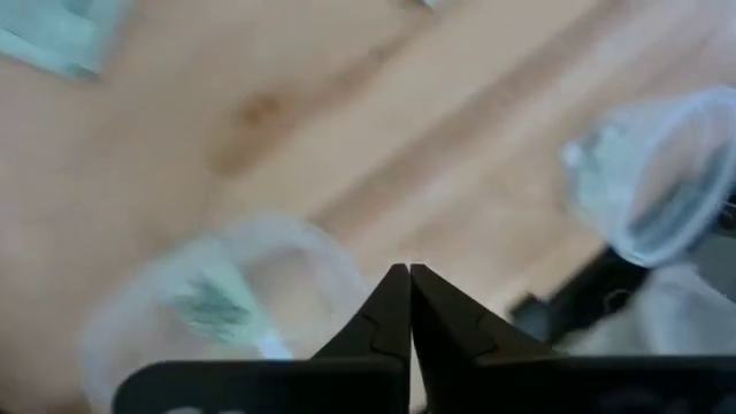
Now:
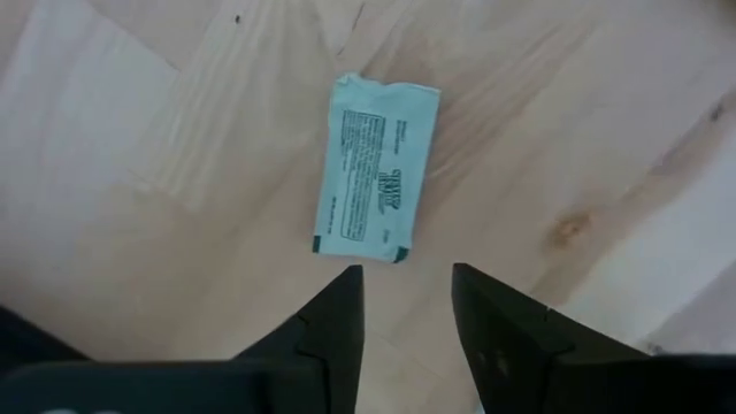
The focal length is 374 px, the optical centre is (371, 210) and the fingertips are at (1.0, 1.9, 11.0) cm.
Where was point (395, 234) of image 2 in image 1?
[78, 48]
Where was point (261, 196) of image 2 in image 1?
out of view
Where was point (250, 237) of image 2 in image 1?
out of view
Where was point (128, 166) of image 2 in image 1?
out of view
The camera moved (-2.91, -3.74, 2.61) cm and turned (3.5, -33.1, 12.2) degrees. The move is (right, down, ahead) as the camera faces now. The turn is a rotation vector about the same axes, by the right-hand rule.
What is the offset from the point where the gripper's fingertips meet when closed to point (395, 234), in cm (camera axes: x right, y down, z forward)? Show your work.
Match in image 1: (78, 48)
Lens distortion: small
Without the rotation = (78, 48) rotated by (-3.5, 33.1, -12.2) degrees = (322, 137)
Shift in y = 137 − 234 = -97 px
Pixels from centre = 137 − 210 = -73 px
Depth = (focal length × move down − pixels from centre × move ahead) / shift = (374 × (-3.74) − (-73) × 2.61) / (-97) = (-1398.76 − (-190.53)) / (-97) = -1208.23 / (-97) = 12.5 cm
Right of the camera = (x − centre x) × depth / focal length = (395 − 371) × 12.5 / 374 = 0.8 cm
Down from the camera = (y − centre y) × depth / focal length = (234 − 210) × 12.5 / 374 = 0.8 cm
From the fingertips = (right, down, depth) − fingertips = (0.8, 0.8, 12.5) − (1.0, 1.9, 11.0) = (-0.2, -1.1, 1.5) cm
Is that point where the fingertips would close? no
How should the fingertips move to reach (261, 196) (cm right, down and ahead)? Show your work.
Match in image 1: out of view, so can't triangulate
Depth by eye ≈ 12.6 cm
Right of the camera = (x − centre x) × depth / focal length = (261 − 371) × 12.6 / 374 = -3.7 cm
Down from the camera = (y − centre y) × depth / focal length = (196 − 210) × 12.6 / 374 = -0.5 cm
From the fingertips = (right, down, depth) − fingertips = (-3.7, -0.5, 12.6) − (1.0, 1.9, 11.0) = (-4.7, -2.4, 1.6) cm
Is that point where the fingertips would close? no
